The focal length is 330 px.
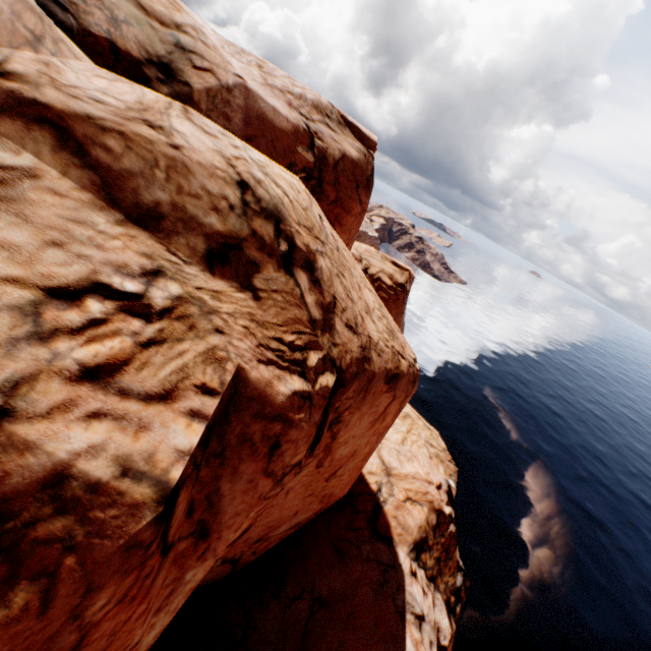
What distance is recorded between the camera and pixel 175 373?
3.90 m

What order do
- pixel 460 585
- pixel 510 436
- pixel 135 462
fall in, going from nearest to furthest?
pixel 135 462
pixel 460 585
pixel 510 436

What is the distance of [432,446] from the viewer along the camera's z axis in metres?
19.1

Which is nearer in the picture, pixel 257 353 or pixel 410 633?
pixel 257 353

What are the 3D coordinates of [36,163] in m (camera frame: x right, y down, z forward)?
(-3.51, -1.97, 3.95)

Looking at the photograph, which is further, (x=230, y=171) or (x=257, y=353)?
(x=230, y=171)

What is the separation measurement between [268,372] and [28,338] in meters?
2.91

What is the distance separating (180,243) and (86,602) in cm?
429

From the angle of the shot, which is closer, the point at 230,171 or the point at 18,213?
the point at 18,213

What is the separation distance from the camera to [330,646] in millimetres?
11617

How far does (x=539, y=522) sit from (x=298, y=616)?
43335 millimetres

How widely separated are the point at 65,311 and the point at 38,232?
1035 millimetres

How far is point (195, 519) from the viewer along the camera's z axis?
14.7 feet

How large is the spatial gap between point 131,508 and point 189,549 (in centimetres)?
192

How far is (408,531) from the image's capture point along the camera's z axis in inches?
577

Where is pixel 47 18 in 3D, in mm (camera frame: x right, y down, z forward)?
(-4210, -4641, 4926)

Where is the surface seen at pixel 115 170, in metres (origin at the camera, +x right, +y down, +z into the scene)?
(-2.92, -2.16, 4.53)

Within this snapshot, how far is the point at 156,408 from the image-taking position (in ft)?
11.8

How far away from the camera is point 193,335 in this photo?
434 centimetres

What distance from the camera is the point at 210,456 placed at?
4.51 m

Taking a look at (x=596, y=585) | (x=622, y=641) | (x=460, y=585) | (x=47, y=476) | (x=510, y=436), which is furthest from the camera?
(x=510, y=436)

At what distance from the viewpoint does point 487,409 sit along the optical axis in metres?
59.3

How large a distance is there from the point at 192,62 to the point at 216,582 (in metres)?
15.9
